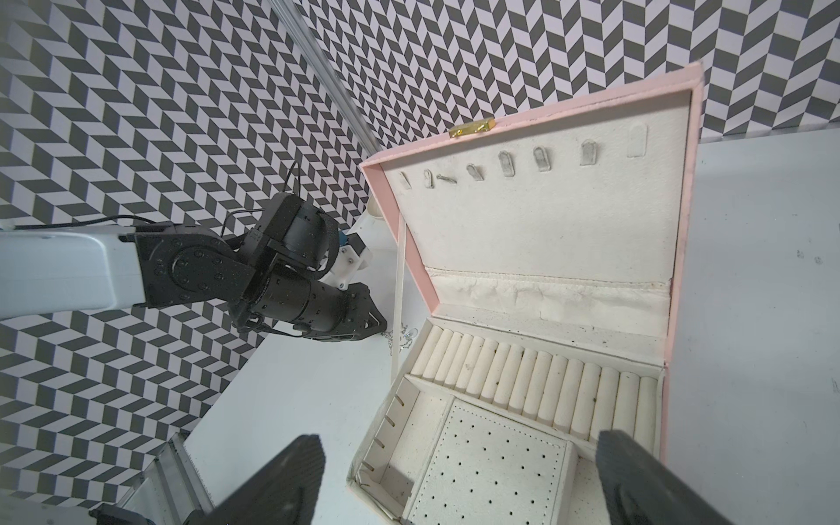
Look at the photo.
The box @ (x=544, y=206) is the target. How far do I shift sideways and vertically to align?
[A] right by 7.4 cm and up by 3.1 cm
[B] left by 7.4 cm and up by 3.1 cm
[C] left by 7.4 cm and down by 3.1 cm
[D] right by 7.4 cm and down by 3.1 cm

A

How far ahead of the fingertips is the box, measured along the gripper's pointing direction?
[A] 1.7 cm
[B] 7.2 cm
[C] 3.5 cm
[D] 14.9 cm

D

